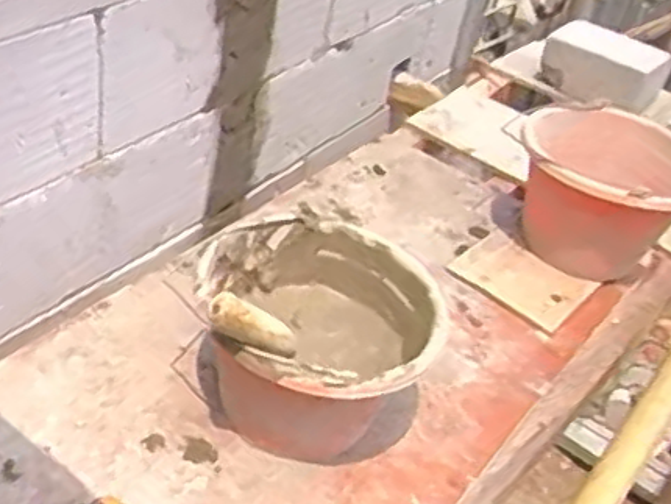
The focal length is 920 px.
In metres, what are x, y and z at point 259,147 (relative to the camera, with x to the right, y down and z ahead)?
(-0.129, -0.178, 1.568)

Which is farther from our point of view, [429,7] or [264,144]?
[429,7]

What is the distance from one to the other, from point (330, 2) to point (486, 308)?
2.090 ft

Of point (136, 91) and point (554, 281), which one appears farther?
point (554, 281)

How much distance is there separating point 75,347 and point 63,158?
0.27m

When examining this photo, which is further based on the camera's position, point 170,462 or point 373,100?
point 373,100

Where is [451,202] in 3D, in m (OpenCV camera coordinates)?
(0.177, -0.076, 1.422)

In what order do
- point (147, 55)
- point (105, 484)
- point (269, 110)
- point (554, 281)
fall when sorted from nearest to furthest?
point (105, 484) < point (147, 55) < point (554, 281) < point (269, 110)

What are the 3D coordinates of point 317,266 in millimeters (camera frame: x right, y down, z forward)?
(-20, 16, 1026)

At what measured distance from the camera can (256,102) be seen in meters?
1.50

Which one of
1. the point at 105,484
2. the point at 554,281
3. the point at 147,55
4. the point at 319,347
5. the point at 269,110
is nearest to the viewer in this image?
the point at 105,484

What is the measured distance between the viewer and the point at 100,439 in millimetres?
906

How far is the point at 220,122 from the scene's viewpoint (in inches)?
56.14

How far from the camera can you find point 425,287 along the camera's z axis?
38.15 inches

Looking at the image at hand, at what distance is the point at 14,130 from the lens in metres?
1.05

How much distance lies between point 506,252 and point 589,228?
122 mm

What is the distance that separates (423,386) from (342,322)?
143 mm

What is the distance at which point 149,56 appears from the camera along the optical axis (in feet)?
3.92

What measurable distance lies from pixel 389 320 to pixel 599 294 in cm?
50.6

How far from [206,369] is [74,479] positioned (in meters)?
0.20

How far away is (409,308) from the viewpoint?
991 millimetres

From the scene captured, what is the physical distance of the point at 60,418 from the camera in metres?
0.92

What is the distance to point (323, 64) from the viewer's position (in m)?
1.63
